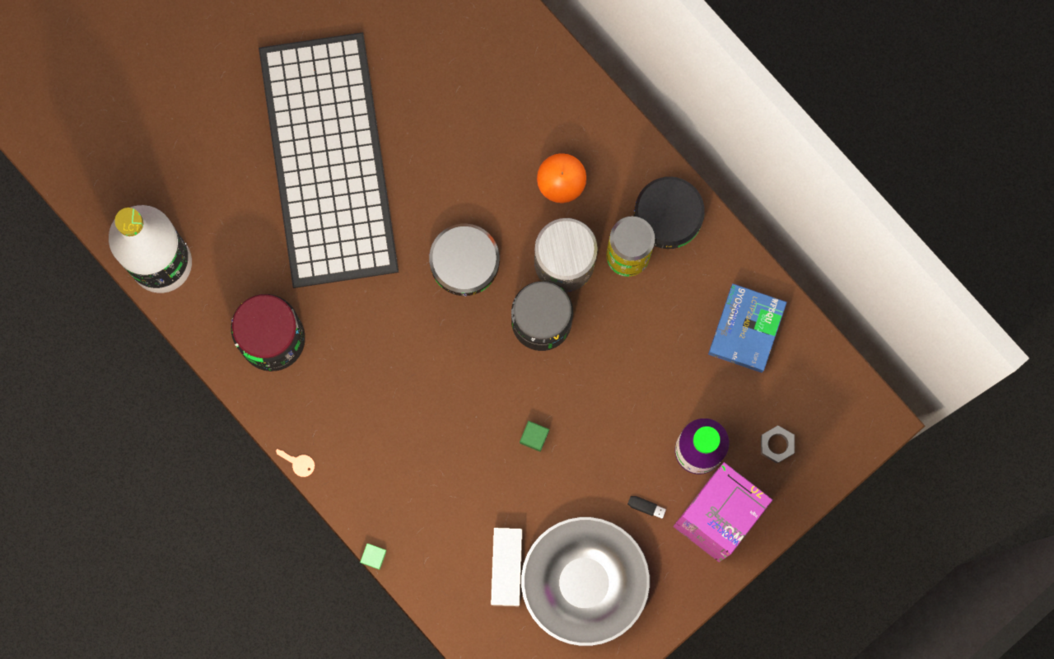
Question: Work out how far the surface at (543,619) is from the camera's viewpoint.
Answer: 11.2 ft

Question: In this picture, how far from the camera is the block at (506,567)?
Answer: 11.2 ft

Question: depth of the cube at (534,436)
Answer: 11.3 ft

Question: the depth at the key at (299,464)?
Answer: 11.4 ft

Question: Where along the depth axis is the surface at (697,193), counting from the camera?
Answer: 11.4 ft

Question: What depth does the camera see the surface at (546,567) at?
Answer: 11.3 ft

Question: What's the camera's distance to the surface at (289,180)?
Answer: 11.5 ft

